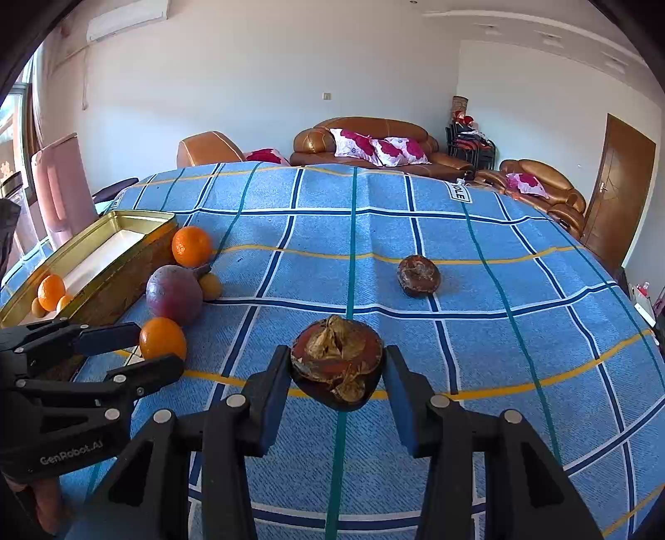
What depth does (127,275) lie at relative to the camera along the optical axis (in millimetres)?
192

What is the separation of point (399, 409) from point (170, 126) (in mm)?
2665

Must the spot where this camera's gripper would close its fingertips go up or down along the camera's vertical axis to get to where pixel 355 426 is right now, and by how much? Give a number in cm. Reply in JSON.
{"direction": "down", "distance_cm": 4.5}

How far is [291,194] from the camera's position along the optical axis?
0.327 meters

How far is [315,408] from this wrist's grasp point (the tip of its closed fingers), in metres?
0.042

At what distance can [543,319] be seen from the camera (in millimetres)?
185

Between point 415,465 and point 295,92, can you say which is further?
point 295,92

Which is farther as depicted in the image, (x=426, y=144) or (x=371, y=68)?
(x=426, y=144)

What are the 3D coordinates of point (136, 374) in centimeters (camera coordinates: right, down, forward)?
(-10.6, 4.7, 9.9)

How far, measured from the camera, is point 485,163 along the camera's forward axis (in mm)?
3018

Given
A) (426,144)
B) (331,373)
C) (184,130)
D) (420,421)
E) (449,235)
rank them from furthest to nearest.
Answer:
(426,144) > (184,130) > (449,235) > (331,373) > (420,421)

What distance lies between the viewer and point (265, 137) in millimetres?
2233

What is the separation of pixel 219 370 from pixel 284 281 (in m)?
0.105

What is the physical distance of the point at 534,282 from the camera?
219 mm

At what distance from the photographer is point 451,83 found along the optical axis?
113.07 inches

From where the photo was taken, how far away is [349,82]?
2.260 meters

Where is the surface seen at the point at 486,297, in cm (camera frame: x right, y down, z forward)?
(14.9, 1.1, 22.0)

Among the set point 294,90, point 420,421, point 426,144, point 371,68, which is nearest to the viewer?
point 420,421

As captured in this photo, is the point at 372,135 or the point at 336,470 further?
the point at 372,135

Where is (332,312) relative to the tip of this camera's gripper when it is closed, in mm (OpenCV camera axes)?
(-3, -15, 78)

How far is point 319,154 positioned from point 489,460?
8.290 ft

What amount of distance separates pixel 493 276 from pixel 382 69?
343.8 centimetres

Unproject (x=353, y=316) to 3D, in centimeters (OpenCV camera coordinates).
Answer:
(1.5, 2.4, 20.4)

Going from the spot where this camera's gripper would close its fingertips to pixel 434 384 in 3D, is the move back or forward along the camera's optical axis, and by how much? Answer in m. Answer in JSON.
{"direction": "forward", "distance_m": 0.026}

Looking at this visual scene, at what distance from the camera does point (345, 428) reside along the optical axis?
13.2 centimetres

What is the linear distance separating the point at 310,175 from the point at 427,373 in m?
0.298

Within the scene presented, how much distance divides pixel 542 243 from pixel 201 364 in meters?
0.396
